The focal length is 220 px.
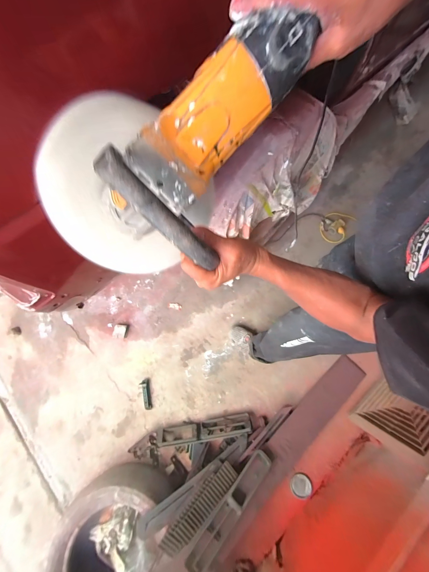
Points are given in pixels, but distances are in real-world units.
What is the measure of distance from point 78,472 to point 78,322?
69.1 centimetres

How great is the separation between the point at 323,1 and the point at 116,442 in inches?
56.51

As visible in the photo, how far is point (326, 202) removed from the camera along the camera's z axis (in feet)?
4.571

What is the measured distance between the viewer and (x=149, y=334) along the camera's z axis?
3.984ft

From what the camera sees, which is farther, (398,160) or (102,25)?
(398,160)

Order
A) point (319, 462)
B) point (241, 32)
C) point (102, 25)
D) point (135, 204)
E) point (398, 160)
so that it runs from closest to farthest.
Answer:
1. point (135, 204)
2. point (241, 32)
3. point (102, 25)
4. point (319, 462)
5. point (398, 160)

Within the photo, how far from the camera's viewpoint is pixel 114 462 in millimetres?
1029

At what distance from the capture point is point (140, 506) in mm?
849

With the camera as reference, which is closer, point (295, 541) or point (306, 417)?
point (295, 541)

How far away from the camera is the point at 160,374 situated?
1146 mm

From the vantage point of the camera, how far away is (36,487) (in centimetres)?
100.7

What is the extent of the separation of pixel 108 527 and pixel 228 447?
605mm

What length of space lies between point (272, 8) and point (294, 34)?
0.029 m

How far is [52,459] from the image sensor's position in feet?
3.414

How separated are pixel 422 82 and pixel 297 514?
2.628m

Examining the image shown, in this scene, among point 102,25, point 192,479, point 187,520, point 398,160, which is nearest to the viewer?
point 102,25

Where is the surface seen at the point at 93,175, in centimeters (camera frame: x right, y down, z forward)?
(-17.0, -15.6, 31.3)

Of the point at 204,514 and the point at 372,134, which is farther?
the point at 372,134

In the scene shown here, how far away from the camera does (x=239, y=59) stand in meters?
0.212

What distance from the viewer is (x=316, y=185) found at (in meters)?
1.037

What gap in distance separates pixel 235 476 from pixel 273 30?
1.226 metres

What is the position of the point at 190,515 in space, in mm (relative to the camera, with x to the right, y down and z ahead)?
(-88, 851, 823)

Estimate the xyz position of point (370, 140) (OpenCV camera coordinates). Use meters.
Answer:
(1.031, -0.959, 1.467)
